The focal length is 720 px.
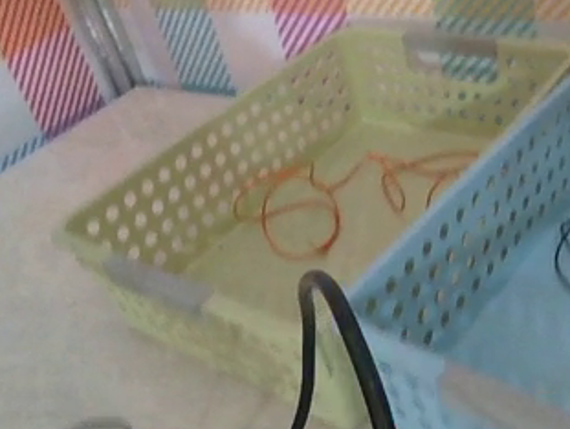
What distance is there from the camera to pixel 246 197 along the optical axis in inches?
21.24

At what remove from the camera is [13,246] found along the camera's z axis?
60.9 cm

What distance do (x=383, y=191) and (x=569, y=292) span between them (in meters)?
0.168

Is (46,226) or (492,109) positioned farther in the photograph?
(46,226)

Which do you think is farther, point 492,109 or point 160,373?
point 492,109

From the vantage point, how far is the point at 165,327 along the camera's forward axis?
426 millimetres

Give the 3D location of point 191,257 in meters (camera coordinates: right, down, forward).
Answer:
(-0.063, 0.030, 0.511)

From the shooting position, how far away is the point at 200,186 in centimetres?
50.8

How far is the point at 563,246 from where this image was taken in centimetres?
41.4

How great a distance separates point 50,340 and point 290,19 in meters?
0.355

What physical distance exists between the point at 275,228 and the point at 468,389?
28.1cm

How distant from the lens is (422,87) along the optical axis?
1.819 feet

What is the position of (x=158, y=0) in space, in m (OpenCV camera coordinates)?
(-0.130, -0.224, 0.781)

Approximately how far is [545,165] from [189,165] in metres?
0.234

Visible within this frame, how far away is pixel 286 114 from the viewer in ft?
1.817

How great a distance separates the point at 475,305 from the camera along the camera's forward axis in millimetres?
385

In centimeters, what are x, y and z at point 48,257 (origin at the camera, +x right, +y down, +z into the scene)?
(-17.9, 3.3, 58.1)

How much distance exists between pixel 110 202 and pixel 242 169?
10.8cm

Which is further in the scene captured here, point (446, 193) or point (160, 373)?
point (160, 373)

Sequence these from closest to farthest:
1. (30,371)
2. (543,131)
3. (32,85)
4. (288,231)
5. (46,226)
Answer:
(543,131), (30,371), (288,231), (46,226), (32,85)

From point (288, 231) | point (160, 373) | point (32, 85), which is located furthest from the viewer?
point (32, 85)

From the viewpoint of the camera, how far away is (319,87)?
1.881ft

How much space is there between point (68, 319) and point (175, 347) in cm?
9.9
